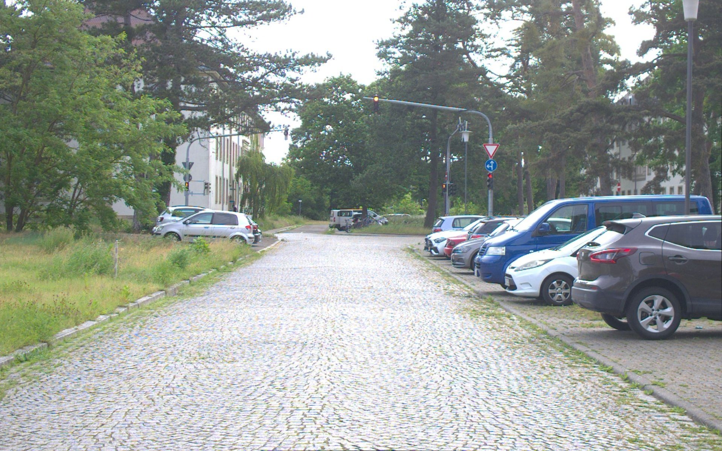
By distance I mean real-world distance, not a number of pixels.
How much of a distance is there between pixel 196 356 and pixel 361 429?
4974mm

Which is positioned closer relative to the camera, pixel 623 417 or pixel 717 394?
pixel 623 417

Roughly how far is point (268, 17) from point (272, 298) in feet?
156

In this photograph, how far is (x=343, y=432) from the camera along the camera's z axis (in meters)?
8.79

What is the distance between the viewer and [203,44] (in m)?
66.9

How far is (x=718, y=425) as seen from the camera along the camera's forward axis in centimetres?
978

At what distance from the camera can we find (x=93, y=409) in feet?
33.0

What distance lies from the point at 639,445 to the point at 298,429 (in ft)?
7.66

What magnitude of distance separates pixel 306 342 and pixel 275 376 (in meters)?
2.91

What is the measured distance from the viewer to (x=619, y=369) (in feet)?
43.9

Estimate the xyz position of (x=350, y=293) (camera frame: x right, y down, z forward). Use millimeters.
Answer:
(-155, 1336, 23894)

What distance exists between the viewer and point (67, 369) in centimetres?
1254

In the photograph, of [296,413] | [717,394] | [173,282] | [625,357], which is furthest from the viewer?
[173,282]

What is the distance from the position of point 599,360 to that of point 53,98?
34710 mm

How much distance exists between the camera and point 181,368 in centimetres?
1246

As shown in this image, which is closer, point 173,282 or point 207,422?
point 207,422

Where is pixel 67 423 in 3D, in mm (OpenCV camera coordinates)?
(-2104, 1453, 9309)

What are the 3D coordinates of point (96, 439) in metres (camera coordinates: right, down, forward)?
(-1.75, 1.45, 8.59)

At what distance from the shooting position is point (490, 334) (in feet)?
54.9

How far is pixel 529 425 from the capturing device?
9382 millimetres

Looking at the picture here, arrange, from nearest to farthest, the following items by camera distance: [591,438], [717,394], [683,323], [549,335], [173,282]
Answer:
[591,438], [717,394], [683,323], [549,335], [173,282]

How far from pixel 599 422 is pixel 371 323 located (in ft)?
26.1

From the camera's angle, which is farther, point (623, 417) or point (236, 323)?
point (236, 323)
